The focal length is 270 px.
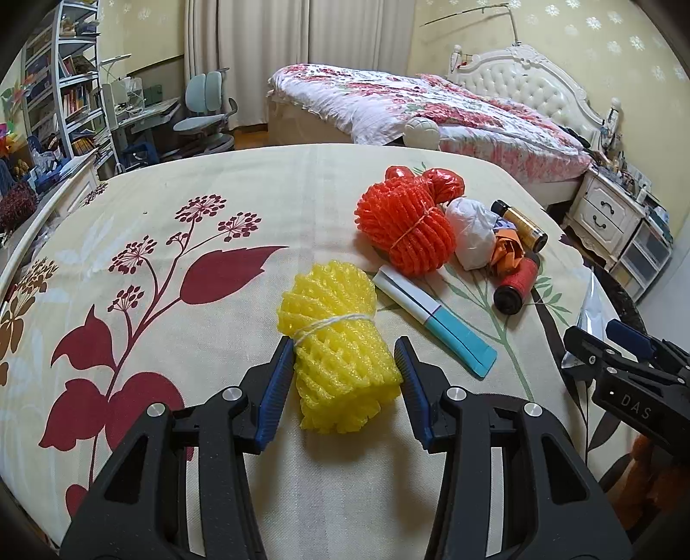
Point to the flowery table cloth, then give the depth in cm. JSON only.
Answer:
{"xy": [181, 172], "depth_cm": 30.4}

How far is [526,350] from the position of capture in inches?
5.72

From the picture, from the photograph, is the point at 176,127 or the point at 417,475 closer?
the point at 417,475

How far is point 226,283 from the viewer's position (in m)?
0.171

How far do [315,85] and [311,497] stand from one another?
1349mm

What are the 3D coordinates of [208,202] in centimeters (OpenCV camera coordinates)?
(-14.4, -8.0, 24.6)

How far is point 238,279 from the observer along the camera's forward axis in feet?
0.573

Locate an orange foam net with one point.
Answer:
(406, 224)

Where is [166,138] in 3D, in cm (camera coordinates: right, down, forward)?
(-175.2, -136.3, 189.3)

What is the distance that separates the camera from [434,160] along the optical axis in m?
0.352

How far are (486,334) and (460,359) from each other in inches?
1.15

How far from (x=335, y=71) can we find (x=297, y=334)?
6.984 feet

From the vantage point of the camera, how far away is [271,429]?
0.232 feet

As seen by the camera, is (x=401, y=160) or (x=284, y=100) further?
(x=284, y=100)

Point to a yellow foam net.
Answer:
[341, 349]

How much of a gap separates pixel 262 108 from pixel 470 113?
7.647ft

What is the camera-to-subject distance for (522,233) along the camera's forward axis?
21.8cm

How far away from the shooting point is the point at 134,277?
16.8 centimetres

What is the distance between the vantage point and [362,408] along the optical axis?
0.097 metres

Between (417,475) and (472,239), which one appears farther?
(472,239)
